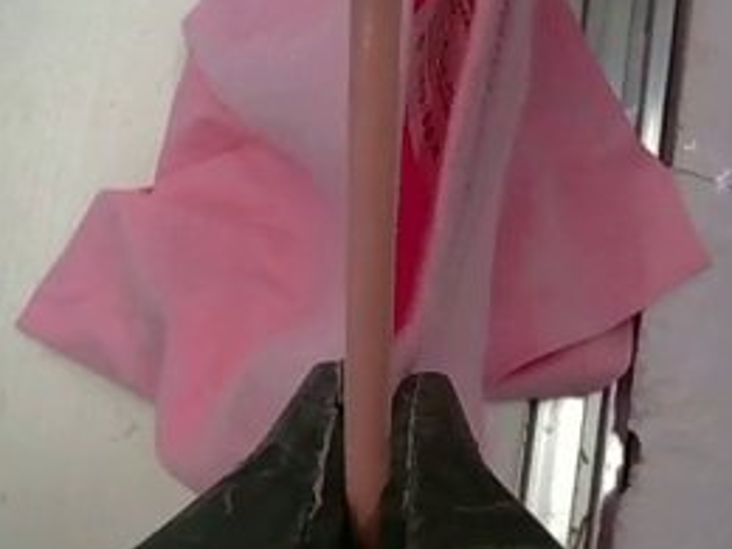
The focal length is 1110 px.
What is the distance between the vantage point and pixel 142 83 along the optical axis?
1.571ft

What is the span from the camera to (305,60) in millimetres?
419

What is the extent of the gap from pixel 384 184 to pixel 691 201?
0.39 metres

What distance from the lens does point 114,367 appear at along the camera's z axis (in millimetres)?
452

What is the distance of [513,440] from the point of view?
446 millimetres

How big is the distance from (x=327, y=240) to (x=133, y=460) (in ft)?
0.39

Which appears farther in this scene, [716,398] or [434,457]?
[716,398]

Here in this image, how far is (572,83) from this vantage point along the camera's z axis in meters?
0.46

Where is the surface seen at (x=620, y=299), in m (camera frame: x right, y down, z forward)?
(0.102, 0.010, 0.439)

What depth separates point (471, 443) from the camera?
4.50 inches

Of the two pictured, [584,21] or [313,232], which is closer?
[313,232]

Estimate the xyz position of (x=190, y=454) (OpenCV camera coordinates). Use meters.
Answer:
(-0.068, 0.070, 0.434)

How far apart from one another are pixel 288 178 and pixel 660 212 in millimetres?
153

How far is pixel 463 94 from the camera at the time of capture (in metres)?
0.15

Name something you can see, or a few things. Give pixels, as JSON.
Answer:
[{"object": "hanger", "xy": [378, 94]}]

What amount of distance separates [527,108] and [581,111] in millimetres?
24

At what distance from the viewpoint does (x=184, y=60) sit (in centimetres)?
47.9
